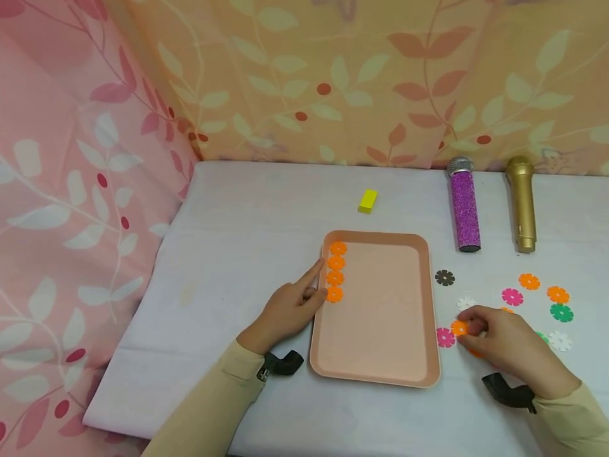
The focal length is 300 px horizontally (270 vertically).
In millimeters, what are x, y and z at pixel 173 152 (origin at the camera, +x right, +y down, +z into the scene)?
(-264, -170, 607)

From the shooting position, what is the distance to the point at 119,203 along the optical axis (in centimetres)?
50.0

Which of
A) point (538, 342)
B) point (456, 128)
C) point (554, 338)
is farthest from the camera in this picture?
point (456, 128)

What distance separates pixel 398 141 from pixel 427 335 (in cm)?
40.9

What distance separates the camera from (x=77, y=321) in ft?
1.432

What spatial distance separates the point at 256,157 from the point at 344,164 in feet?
0.696

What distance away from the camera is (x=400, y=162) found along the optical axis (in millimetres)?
655

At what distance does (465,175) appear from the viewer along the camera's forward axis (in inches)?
23.37

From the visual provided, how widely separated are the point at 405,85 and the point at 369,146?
0.167m

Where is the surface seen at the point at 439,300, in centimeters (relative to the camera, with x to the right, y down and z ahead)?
(23.5, 13.8, 50.8)

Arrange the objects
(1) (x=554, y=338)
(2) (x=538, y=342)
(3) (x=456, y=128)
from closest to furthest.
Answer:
(2) (x=538, y=342)
(1) (x=554, y=338)
(3) (x=456, y=128)

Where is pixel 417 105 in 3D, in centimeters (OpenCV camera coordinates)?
(19.8, -23.9, 51.6)

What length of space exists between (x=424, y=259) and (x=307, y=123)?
369mm

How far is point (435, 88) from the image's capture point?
0.479 m

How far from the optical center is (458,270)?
1.747 feet

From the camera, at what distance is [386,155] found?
2.125 ft

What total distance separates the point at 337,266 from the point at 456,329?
226 millimetres

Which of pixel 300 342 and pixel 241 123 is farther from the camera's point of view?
pixel 241 123

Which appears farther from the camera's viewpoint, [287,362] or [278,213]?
[278,213]

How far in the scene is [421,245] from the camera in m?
0.526

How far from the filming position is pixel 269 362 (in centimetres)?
43.9

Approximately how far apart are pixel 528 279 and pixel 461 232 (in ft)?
0.459
